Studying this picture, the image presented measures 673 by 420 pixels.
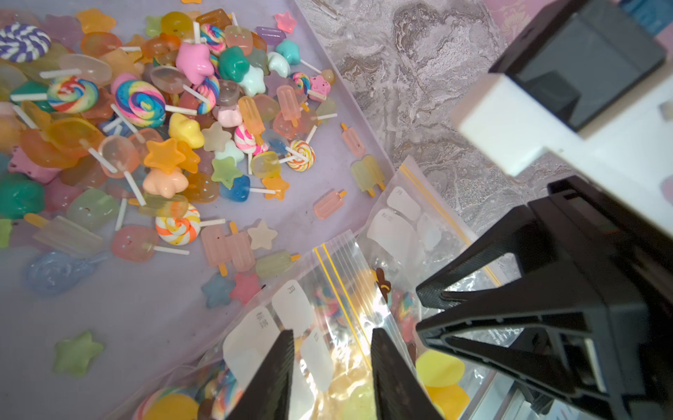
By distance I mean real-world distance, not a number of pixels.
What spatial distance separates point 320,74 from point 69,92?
0.175 meters

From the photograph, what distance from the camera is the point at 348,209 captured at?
21.9 cm

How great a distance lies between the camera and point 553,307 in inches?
3.47

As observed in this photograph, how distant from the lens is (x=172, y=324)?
0.504 feet

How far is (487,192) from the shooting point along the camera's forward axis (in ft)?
0.976

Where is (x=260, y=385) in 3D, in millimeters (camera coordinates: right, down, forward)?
(-21, 47, 66)

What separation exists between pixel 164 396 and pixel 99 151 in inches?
5.17

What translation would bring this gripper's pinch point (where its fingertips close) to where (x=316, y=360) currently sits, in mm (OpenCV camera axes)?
(-10, 29, 35)

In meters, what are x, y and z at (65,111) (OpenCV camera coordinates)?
(-0.157, -0.052, 0.137)

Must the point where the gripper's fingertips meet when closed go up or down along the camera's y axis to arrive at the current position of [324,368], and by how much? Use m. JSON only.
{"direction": "down", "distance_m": 0.035}

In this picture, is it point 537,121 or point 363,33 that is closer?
point 537,121

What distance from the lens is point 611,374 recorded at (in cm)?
8.6

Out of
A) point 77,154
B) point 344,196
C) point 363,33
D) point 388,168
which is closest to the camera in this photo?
point 77,154

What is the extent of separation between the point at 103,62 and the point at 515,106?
230 millimetres

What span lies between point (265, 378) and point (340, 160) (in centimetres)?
18.3

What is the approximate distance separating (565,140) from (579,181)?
0.080 m

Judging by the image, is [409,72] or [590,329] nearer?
[590,329]

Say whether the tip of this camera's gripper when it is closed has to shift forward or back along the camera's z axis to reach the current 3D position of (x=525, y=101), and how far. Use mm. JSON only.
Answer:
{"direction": "back", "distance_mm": 18}

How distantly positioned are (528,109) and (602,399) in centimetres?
11.2

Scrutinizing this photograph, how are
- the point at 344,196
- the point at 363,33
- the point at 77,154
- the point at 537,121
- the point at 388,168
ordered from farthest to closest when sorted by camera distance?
the point at 363,33 → the point at 388,168 → the point at 344,196 → the point at 77,154 → the point at 537,121

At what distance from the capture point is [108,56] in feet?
0.512

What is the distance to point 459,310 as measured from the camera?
12.1 centimetres

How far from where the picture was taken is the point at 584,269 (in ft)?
0.288

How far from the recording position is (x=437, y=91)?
304 mm

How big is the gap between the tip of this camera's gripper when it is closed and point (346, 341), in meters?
0.058

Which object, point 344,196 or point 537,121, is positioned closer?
point 537,121

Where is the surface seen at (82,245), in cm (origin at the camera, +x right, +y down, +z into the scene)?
(-15.4, 2.3, 14.4)
